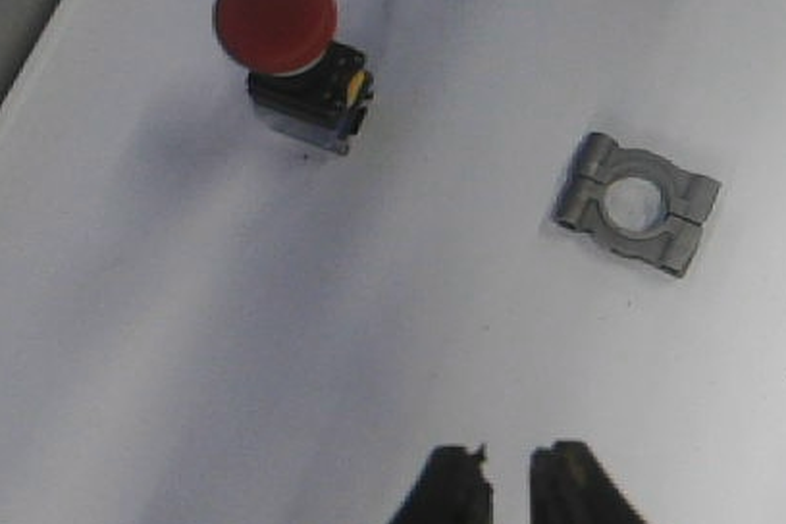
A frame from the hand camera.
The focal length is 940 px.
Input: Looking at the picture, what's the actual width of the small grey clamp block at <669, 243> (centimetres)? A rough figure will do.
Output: The small grey clamp block at <669, 243> measures 5 centimetres across.
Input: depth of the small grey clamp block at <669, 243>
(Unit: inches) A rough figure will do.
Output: Relative to the camera, the small grey clamp block at <669, 243> sits at a depth of 14 inches.
